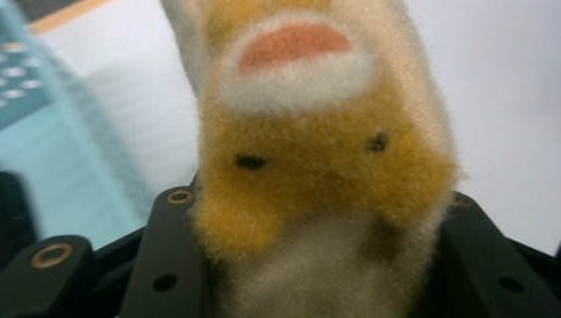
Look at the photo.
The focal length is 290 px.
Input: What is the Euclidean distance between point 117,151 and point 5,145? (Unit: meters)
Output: 0.093 m
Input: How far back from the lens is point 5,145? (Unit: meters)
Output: 0.234 m
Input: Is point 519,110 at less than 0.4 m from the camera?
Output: yes
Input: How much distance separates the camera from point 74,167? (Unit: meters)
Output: 0.228 m
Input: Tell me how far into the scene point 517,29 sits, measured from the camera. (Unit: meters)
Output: 0.270 m
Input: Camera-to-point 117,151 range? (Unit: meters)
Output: 0.231 m
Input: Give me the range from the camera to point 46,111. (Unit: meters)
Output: 0.244 m
